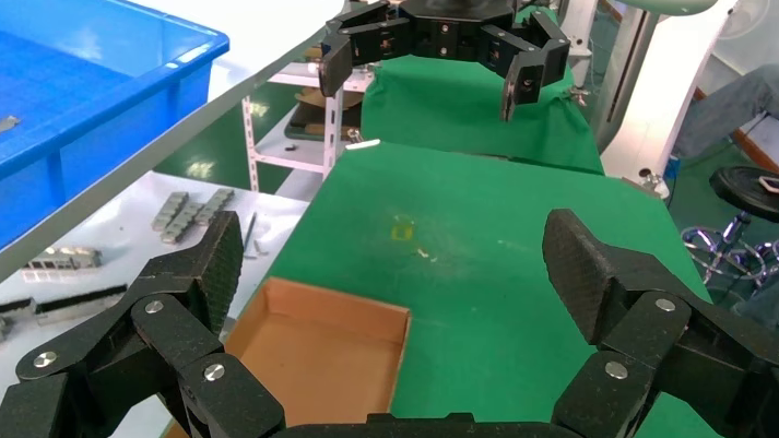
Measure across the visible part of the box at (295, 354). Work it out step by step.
Physical span ≈ 19.4 cm
Edges: (229, 338), (396, 379)
Span in pixels = √((396 − 229)² + (379 − 338)²) = 172 px
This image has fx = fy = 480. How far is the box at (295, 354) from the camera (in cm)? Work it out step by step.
Distance = focal length × physical span / span in pixels = 480 × 19.4 / 172 = 54.1 cm
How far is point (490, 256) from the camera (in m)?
0.71
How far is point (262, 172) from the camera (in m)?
2.18
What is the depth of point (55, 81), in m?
0.43
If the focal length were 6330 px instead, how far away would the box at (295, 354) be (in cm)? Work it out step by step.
Distance = focal length × physical span / span in pixels = 6330 × 19.4 / 172 = 714.0 cm
